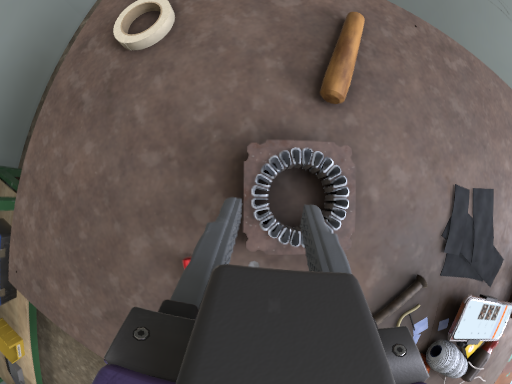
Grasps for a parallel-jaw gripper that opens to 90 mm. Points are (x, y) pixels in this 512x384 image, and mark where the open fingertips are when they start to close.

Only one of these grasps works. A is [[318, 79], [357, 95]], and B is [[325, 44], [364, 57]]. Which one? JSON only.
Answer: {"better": "B", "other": "off_balance"}

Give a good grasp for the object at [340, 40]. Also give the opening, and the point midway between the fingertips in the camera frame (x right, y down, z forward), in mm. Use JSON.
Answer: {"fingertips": [[325, 48], [361, 63]], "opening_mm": 51, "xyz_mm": [116, -180, 278]}

